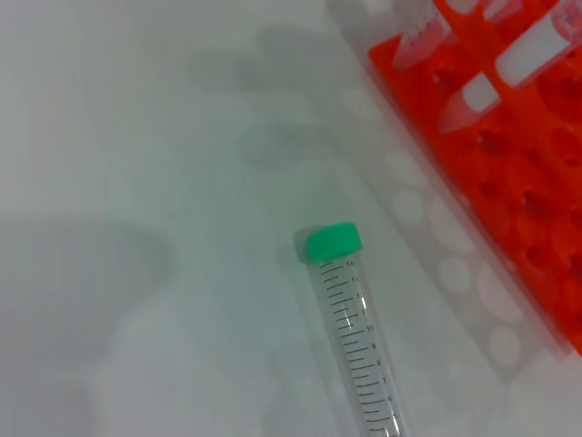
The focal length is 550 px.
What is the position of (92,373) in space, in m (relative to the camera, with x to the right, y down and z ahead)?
(-0.063, 0.050, 0.183)

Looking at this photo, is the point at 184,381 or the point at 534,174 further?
the point at 534,174

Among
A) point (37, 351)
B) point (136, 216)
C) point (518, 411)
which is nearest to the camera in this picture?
point (37, 351)

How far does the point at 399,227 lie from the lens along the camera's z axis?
0.24 m

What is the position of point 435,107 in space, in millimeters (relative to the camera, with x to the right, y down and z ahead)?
(69, -52, 258)

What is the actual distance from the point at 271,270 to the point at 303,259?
0.01 metres

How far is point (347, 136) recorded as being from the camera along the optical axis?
24.7 centimetres

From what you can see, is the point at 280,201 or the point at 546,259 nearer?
the point at 280,201

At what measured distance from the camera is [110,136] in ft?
0.69

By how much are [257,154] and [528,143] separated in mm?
133

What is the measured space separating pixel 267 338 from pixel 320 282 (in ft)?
0.10

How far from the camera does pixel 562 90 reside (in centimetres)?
23.4

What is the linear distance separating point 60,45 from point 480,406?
21.8 centimetres

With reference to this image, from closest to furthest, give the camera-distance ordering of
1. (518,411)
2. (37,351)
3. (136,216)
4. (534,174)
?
(37,351), (136,216), (518,411), (534,174)

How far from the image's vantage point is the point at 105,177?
20.4cm

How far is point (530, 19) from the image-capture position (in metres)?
0.24

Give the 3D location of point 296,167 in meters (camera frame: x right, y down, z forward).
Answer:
(0.005, -0.023, 0.233)

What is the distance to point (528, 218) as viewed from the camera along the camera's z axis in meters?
0.26

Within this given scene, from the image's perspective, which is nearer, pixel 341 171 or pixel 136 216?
pixel 136 216

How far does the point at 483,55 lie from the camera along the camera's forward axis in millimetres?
215

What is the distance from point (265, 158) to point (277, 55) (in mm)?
51

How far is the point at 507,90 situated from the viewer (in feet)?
0.70

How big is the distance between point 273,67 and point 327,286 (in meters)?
0.10
